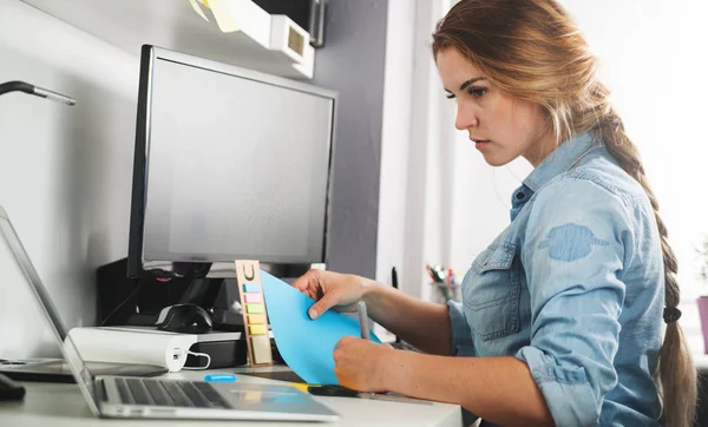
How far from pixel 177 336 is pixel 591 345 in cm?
58

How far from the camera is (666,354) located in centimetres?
112

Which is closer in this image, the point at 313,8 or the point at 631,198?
the point at 631,198

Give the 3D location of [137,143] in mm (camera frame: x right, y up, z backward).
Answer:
(-341, 110, -1276)

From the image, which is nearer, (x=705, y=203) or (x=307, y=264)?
(x=307, y=264)

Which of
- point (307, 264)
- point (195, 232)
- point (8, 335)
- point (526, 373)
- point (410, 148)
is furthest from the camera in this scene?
point (410, 148)

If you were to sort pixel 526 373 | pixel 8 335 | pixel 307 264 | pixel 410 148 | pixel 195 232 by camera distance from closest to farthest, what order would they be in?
pixel 526 373 < pixel 8 335 < pixel 195 232 < pixel 307 264 < pixel 410 148

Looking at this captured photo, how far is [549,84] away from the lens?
1125 mm

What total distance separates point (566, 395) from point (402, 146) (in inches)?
51.6

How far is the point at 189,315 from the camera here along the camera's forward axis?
132cm

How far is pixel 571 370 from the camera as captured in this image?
89 cm

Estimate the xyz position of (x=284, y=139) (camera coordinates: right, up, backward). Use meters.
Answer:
(-0.14, 0.15, -1.60)

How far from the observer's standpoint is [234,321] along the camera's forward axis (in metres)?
1.42

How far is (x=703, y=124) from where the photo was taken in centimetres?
223

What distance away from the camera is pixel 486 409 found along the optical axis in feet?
3.09

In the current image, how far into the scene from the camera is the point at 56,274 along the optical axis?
4.39 ft

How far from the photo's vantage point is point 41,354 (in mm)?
1206

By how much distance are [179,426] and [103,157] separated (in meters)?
0.86

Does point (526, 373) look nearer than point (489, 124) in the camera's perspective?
Yes

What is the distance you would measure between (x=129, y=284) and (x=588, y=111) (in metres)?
0.87

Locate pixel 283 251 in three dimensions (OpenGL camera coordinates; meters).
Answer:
(-0.14, -0.08, -1.59)

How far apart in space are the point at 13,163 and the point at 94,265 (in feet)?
0.96

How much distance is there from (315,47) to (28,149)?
2.96 feet
